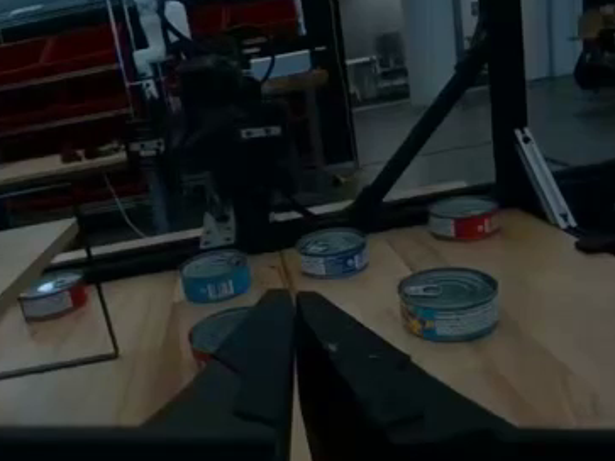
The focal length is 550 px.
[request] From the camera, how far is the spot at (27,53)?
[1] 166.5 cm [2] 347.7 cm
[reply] 2
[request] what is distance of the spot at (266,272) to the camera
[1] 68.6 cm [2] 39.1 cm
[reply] 1
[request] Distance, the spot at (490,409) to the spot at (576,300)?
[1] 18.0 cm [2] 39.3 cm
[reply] 1
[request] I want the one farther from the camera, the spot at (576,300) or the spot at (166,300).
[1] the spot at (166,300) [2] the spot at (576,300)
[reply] 1
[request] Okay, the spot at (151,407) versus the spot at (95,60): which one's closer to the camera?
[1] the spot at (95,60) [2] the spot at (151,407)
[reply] 2
